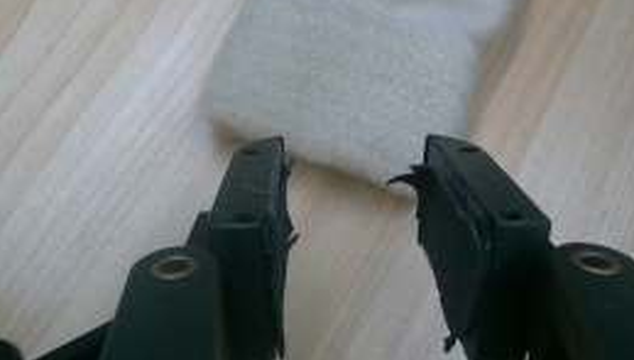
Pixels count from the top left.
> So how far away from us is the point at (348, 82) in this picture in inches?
5.9 in.
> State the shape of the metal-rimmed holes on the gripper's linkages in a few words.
Round, like small rings
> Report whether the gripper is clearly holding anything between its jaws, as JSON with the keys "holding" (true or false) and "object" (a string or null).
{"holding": false, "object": null}
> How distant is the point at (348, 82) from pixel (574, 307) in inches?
3.9 in.
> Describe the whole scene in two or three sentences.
Two black gripper jaws with torn, ragged inner pads reach in from the bottom of the view. Beyond them, a beige fabric item lies on a light wood-grain surface.
